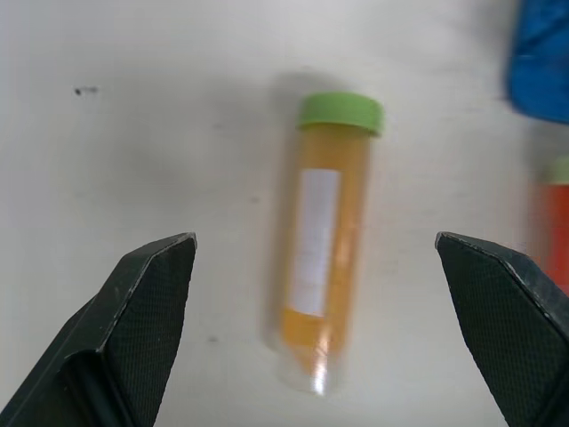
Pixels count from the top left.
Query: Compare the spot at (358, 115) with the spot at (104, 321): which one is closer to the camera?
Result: The spot at (104, 321) is the nearer one.
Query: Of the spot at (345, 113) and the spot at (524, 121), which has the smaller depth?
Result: The spot at (345, 113).
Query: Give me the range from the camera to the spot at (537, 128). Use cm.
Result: The depth is 16.7cm.
